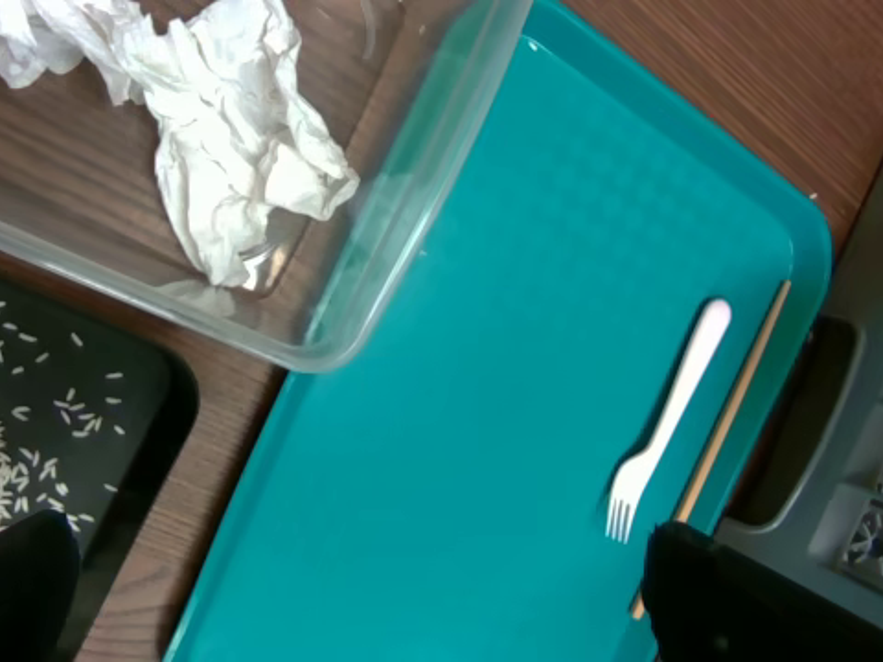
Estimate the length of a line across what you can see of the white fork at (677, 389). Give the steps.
Physical span ~ 16.1 cm
Opposite edges: (608, 536), (719, 300)
Span in the image = sqrt((719 - 608)**2 + (536 - 300)**2) = 261 px
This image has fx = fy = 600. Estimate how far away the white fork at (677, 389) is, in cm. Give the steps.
Depth = focal length * physical span / span in the image = 600 * 16.1 / 261 = 37.0 cm
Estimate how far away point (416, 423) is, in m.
0.32
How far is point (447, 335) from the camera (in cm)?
31.8
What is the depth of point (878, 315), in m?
0.37
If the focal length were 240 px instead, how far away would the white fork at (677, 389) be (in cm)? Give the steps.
Depth = focal length * physical span / span in the image = 240 * 16.1 / 261 = 14.8 cm
